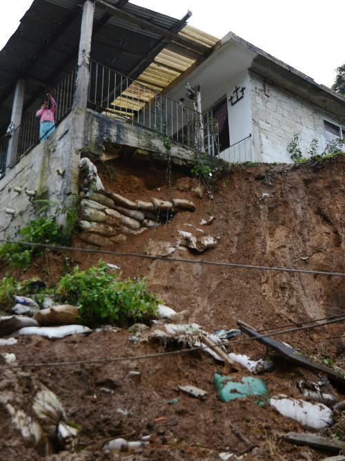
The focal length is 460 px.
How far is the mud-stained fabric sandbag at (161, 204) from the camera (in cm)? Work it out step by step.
Edge pixels: (152, 202), (173, 207)
Physical span ≈ 37.9 cm
Apparent span = √((173 − 152)² + (207 − 202)²) = 22 px
Distance = focal length × physical span ÷ apparent span = 460 × 37.9 ÷ 22 = 792.5 cm
